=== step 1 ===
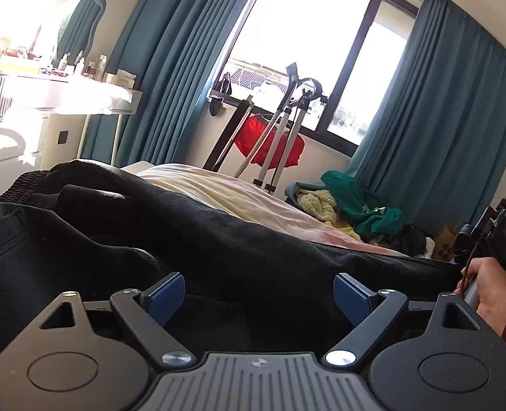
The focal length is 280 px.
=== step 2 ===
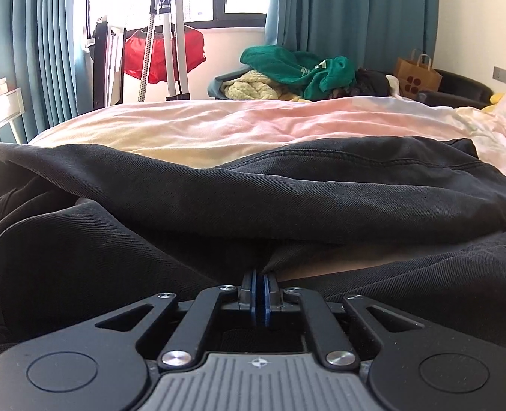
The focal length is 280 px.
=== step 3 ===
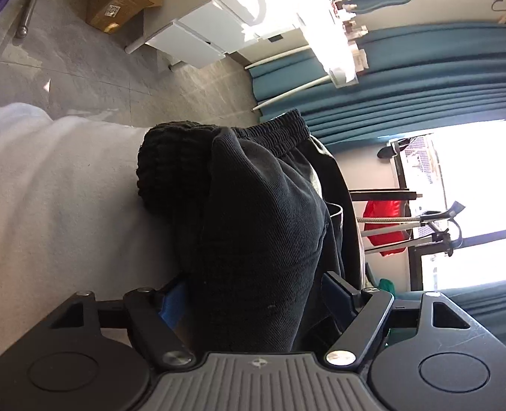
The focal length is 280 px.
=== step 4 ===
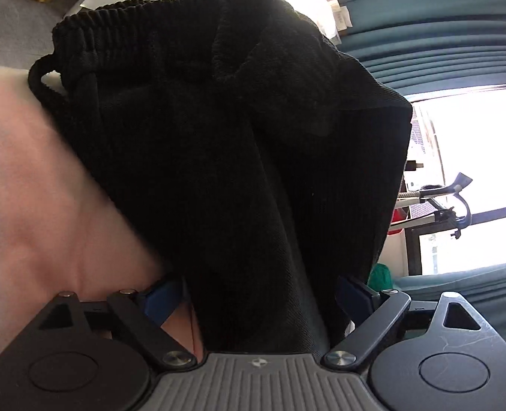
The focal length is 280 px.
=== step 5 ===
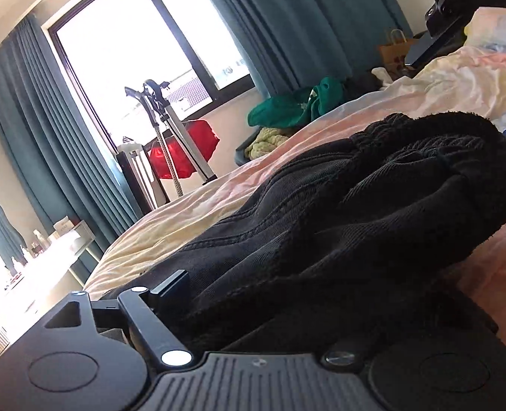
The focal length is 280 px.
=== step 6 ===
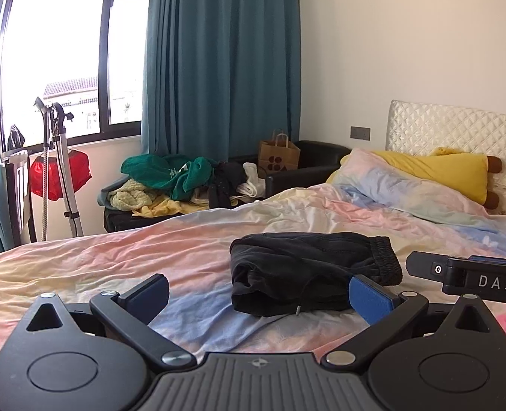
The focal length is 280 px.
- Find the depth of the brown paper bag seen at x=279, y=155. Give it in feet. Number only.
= 7
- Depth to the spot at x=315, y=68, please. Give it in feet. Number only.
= 7
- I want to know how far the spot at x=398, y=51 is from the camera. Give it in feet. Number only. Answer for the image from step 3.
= 5
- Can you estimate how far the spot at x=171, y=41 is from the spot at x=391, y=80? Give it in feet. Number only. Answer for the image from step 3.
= 5
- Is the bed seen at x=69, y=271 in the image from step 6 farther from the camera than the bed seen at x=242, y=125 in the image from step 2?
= yep
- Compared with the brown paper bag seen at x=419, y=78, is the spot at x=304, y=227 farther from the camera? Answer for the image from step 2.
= nope
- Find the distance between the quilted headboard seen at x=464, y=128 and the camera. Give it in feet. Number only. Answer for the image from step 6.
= 3
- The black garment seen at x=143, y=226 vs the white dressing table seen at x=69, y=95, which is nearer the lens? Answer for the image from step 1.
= black garment
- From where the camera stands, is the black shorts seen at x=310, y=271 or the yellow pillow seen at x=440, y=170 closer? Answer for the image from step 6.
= black shorts
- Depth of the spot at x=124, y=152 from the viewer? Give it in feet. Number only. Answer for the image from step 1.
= 6
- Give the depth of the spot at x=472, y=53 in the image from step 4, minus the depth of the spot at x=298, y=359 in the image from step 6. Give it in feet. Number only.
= 3
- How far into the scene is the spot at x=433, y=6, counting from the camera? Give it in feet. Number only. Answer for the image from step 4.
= 4
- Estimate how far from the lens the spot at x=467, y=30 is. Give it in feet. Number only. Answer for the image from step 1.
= 5
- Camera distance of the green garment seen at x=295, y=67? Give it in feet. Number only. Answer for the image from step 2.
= 4
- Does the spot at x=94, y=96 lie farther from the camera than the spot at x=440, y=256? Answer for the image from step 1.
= nope
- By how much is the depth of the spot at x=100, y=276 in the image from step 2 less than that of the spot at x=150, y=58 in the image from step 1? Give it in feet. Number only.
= 5
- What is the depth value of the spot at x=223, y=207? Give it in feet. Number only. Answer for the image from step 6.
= 5
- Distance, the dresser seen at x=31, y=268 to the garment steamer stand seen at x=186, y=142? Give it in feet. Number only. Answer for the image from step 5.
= 4
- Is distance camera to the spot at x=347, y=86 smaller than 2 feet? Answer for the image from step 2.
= nope
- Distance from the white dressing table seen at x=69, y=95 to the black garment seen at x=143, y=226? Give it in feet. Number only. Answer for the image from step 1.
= 4
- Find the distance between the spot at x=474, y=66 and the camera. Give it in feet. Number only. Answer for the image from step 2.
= 4
